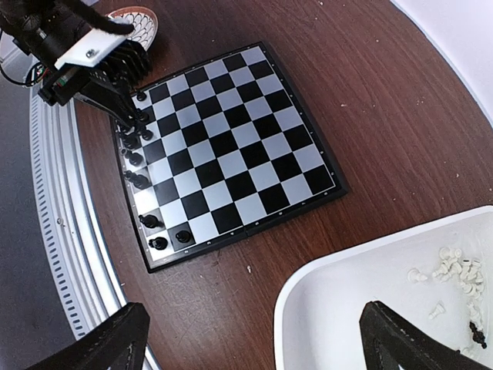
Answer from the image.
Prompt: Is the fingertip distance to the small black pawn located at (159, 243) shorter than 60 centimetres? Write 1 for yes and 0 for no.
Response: 1

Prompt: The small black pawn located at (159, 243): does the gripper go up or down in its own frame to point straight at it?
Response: down

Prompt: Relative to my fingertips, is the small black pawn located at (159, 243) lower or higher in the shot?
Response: higher

